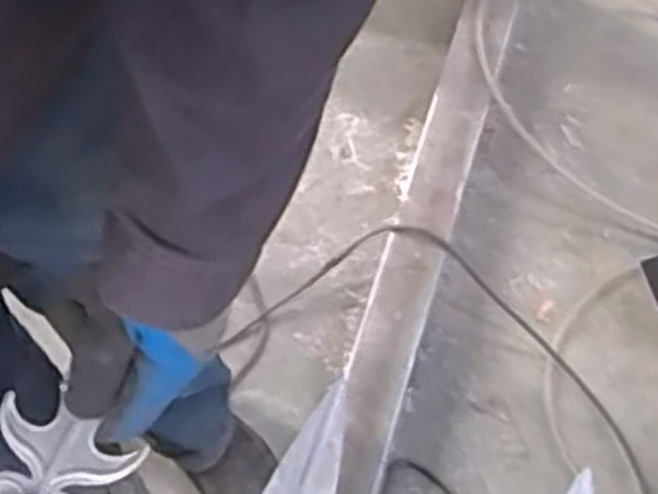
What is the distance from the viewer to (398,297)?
1.23 metres

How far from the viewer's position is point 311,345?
1284mm

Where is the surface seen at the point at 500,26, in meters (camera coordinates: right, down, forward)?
(0.245, -0.315, 1.383)

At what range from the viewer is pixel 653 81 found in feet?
4.65

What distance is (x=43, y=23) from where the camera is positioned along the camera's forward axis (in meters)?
0.46

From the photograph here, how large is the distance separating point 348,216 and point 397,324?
0.21 meters

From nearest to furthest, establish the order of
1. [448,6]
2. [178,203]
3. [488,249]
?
[178,203], [488,249], [448,6]

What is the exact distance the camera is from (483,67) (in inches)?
53.61

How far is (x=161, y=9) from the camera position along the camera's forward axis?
1.400 ft

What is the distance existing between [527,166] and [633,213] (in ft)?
0.52

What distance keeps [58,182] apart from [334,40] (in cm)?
21.5

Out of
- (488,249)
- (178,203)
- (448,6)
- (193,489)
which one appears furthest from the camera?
(448,6)

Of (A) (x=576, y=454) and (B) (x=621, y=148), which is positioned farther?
(B) (x=621, y=148)

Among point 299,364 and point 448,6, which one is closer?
point 299,364

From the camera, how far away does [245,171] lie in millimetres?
455

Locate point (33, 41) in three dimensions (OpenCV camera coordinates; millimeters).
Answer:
(-137, -95, 455)

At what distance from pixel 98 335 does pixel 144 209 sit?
0.275 ft

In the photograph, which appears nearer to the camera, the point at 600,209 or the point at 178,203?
the point at 178,203

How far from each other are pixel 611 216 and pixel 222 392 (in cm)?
58.1

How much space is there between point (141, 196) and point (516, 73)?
1056 mm

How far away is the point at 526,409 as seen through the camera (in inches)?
49.13

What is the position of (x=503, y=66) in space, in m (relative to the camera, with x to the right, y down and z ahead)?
(0.255, -0.264, 1.416)

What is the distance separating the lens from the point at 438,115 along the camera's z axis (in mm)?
1322
